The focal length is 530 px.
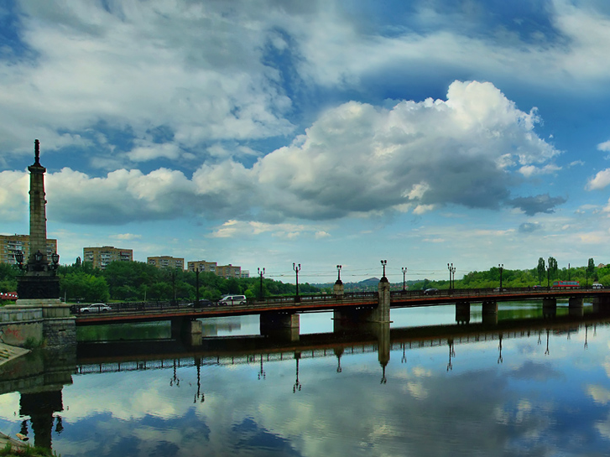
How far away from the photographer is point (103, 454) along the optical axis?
20.0 metres

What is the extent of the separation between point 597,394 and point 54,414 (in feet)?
94.6

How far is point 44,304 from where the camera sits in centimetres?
4383

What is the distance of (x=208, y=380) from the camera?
34526mm

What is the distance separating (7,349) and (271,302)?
1063 inches

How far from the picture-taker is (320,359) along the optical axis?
4417 cm

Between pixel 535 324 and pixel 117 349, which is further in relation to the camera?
pixel 535 324

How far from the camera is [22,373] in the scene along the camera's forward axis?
33785 mm

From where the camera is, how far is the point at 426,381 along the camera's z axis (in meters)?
33.7

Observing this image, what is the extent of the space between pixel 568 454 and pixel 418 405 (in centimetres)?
852

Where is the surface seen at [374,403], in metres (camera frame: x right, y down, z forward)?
(3.62, 9.15, 27.79)

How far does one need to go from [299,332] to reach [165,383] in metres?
31.9

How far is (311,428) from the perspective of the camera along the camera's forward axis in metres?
23.3

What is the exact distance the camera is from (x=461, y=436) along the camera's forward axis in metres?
22.0

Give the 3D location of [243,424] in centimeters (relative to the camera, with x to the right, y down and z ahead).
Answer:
(-277, 887, 2399)

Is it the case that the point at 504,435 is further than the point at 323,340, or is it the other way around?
the point at 323,340

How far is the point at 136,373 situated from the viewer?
36414 mm

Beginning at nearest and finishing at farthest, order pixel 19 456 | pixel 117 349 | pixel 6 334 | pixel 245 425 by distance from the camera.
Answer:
1. pixel 19 456
2. pixel 245 425
3. pixel 6 334
4. pixel 117 349

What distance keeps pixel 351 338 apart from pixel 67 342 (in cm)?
2963

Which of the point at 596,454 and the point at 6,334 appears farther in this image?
the point at 6,334

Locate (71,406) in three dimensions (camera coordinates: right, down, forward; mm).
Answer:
(-12042, 9200, 27313)

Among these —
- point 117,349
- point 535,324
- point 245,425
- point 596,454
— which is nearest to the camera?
point 596,454

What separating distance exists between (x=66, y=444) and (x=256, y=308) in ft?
116
